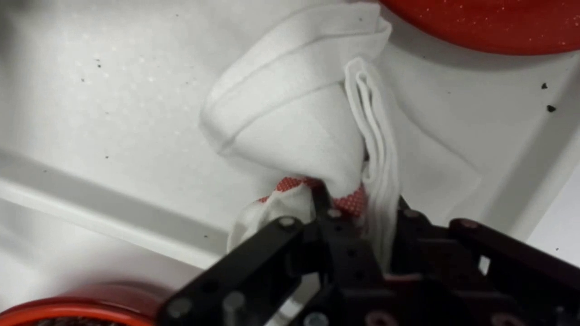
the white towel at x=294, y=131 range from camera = 138 mm
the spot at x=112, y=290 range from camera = 202 mm
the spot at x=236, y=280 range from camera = 94 mm
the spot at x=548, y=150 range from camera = 197 mm
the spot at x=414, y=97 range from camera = 202 mm
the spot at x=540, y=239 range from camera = 231 mm
